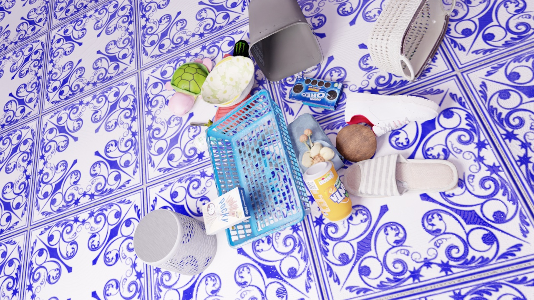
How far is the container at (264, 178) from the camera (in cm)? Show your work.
Edges: (236, 107), (272, 233)
Actual size across the line of sight ≈ 35.1 cm
Size in pixels = √((272 − 236)² + (233 − 107)²) = 131 px
Focal length ≈ 380 px
Depth = focal length × actual size ÷ size in pixels = 380 × 35.1 ÷ 131 = 101.8 cm
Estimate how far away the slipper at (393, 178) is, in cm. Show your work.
Edges: (343, 180), (456, 170)
Actual size across the line of sight ≈ 28.4 cm
Size in pixels = √((456 − 343)² + (180 − 170)²) = 113 px
Depth = focal length × actual size ÷ size in pixels = 380 × 28.4 ÷ 113 = 95.5 cm
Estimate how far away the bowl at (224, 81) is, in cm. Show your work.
Edges: (202, 84), (253, 84)
Actual size across the line of sight ≈ 15.6 cm
Size in pixels = 253 − 202 = 51 px
Depth = focal length × actual size ÷ size in pixels = 380 × 15.6 ÷ 51 = 116.2 cm
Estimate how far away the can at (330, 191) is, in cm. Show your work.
Edges: (314, 164), (343, 219)
Actual size across the line of sight ≈ 15.5 cm
Size in pixels = √((343 − 314)² + (219 − 164)²) = 62 px
Depth = focal length × actual size ÷ size in pixels = 380 × 15.5 ÷ 62 = 95.0 cm
